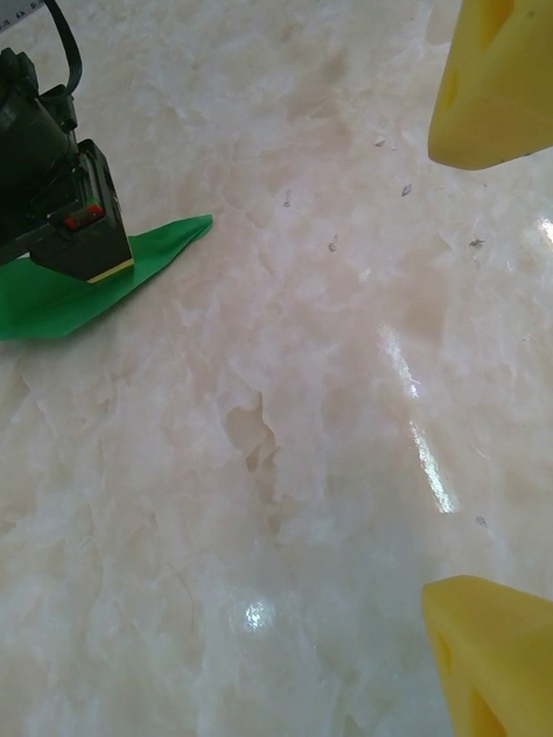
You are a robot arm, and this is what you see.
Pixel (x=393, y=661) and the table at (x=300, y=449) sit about 0.108 metres from each other.
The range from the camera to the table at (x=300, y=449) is 0.252 metres.
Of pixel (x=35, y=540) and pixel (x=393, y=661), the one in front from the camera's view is pixel (x=393, y=661).
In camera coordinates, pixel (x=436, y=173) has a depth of 0.282 metres.
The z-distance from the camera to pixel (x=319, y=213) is 0.302 metres.
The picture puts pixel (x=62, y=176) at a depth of 0.241 metres.
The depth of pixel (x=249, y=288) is 0.301 metres.
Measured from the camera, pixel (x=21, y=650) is 0.266 metres away.
